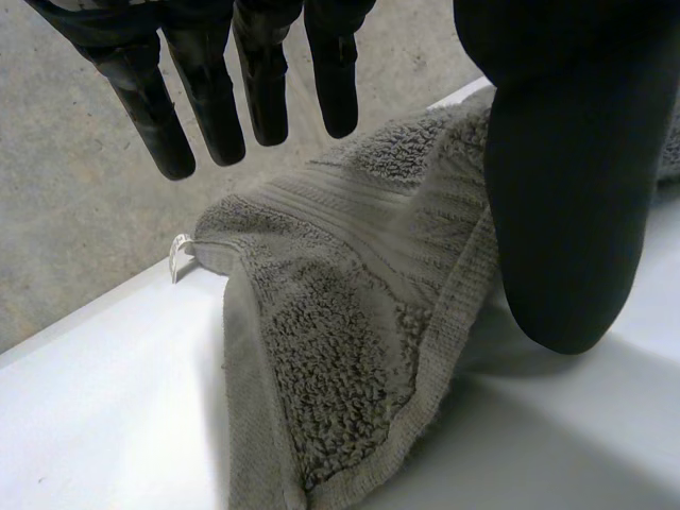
Input: distance camera the spot at pixel (69, 271)
In centimeters, please. Answer in a sentence.
Output: The z-distance from the camera to the spot at pixel (69, 271) is 54.2 centimetres.
Input: Can you tell how far the spot at pixel (83, 242) is from the camera (centimeters)? Answer in a sentence.
Output: Judging by eye, the spot at pixel (83, 242) is 54.3 centimetres from the camera.
Input: More than 30 centimetres between the camera and the spot at pixel (98, 275)?
Output: yes
Input: Please tell me the depth of the spot at pixel (13, 145) as seen from the camera. In centimeters, please. Answer in a sentence.
Output: From where the picture was taken, the spot at pixel (13, 145) is about 50.0 centimetres away.
Input: How far from the spot at pixel (47, 143) is the spot at pixel (49, 48) (centimeters)? Answer in a sentence.
Output: The spot at pixel (49, 48) and the spot at pixel (47, 143) are 11.3 centimetres apart.
